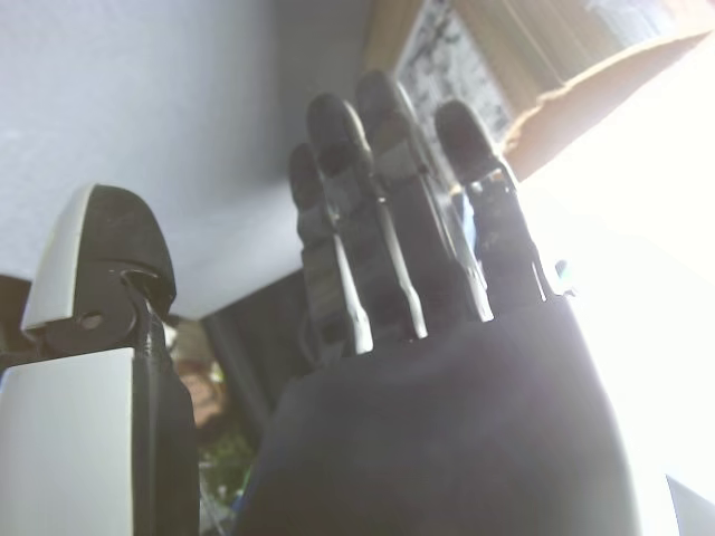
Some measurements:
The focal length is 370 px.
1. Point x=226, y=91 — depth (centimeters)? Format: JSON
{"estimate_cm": 24}
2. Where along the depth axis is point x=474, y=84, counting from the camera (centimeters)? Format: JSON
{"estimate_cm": 19}
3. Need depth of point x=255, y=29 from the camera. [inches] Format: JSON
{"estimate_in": 8}
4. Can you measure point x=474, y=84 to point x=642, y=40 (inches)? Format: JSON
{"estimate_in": 3}
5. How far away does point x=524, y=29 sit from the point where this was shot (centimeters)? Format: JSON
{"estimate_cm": 17}
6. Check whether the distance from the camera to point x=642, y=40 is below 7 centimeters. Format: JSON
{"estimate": false}
